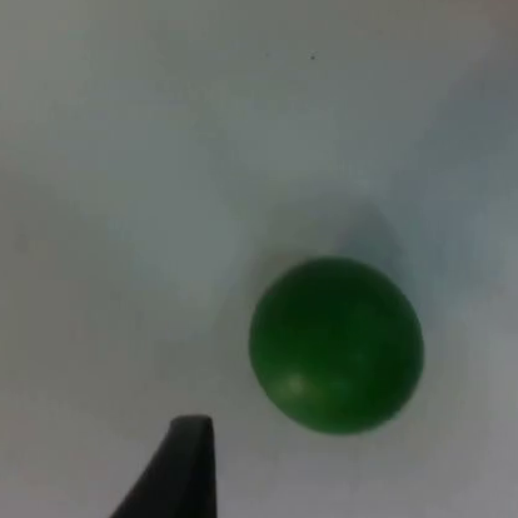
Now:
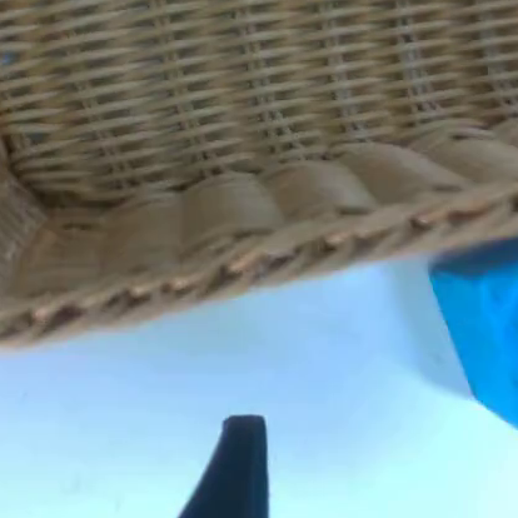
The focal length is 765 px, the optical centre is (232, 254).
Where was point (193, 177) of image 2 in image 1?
out of view
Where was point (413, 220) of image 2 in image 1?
out of view
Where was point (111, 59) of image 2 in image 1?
out of view
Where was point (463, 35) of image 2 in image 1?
out of view
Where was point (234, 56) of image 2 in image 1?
out of view
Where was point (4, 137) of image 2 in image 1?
out of view
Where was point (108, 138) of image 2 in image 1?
out of view
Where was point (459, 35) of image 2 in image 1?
out of view
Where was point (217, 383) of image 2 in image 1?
out of view
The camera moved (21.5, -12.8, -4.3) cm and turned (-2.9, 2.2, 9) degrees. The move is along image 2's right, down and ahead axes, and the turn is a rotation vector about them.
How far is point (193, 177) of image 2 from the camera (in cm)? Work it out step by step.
Same point in image 1: out of view, so can't triangulate
Estimated depth ≈ 24.2 cm
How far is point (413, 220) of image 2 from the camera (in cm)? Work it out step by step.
Same point in image 1: out of view, so can't triangulate
Estimated depth ≈ 19.7 cm
